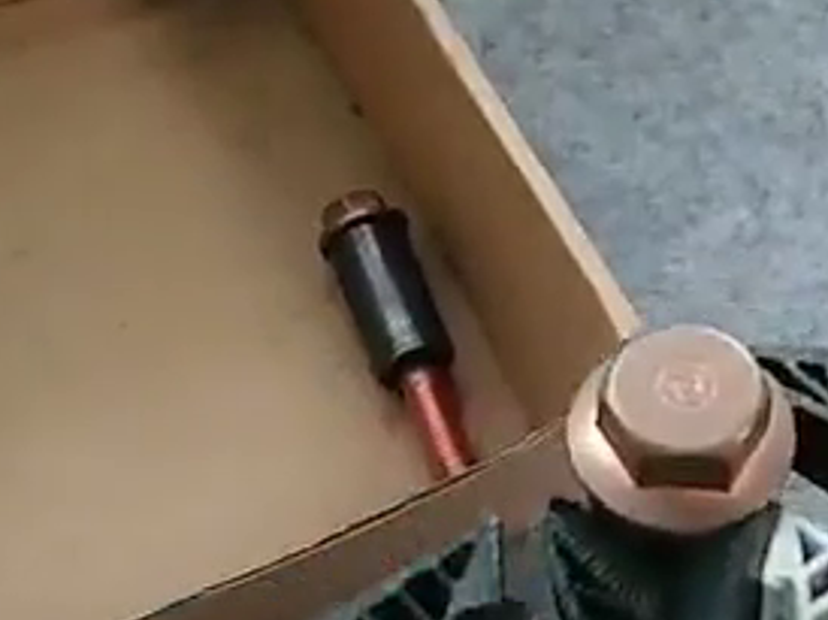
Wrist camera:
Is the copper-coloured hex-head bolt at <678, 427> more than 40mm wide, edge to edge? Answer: no
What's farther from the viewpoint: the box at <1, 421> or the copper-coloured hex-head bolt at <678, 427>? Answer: the box
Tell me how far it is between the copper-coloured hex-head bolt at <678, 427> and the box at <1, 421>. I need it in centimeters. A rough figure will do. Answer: 19cm
